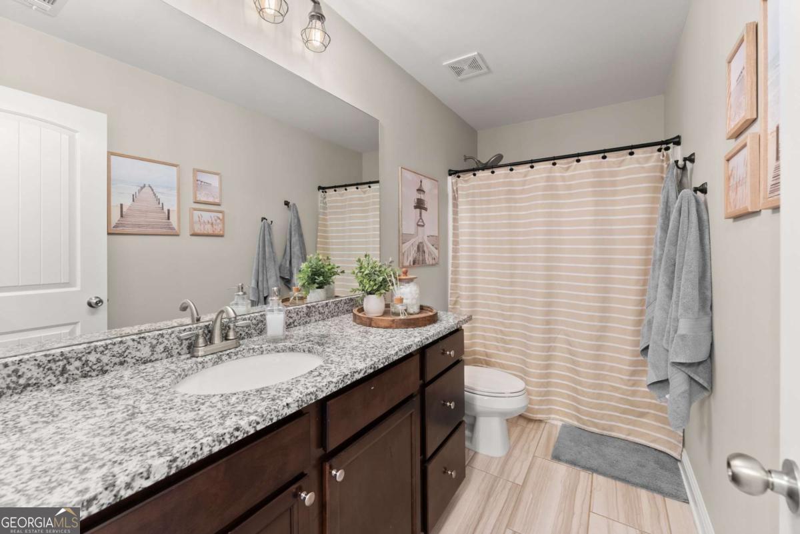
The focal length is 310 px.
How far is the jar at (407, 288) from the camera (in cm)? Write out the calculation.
Edges: (405, 268), (408, 313)
True size ≈ 25.4 cm
Apparent size = sqrt((408 - 405)^2 + (313 - 268)^2) = 45 px
Distance from the camera = focal length * true size / apparent size = 310 * 25.4 / 45 = 175.0 cm
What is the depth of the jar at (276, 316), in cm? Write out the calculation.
Edges: (276, 287), (275, 339)
True size ≈ 21.0 cm
Apparent size = sqrt((276 - 275)^2 + (339 - 287)^2) = 52 px
Distance from the camera = focal length * true size / apparent size = 310 * 21.0 / 52 = 125.2 cm
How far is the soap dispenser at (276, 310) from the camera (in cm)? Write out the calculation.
Edges: (275, 287), (275, 339)
True size ≈ 20.9 cm
Apparent size = 339 - 287 = 52 px
Distance from the camera = focal length * true size / apparent size = 310 * 20.9 / 52 = 124.6 cm
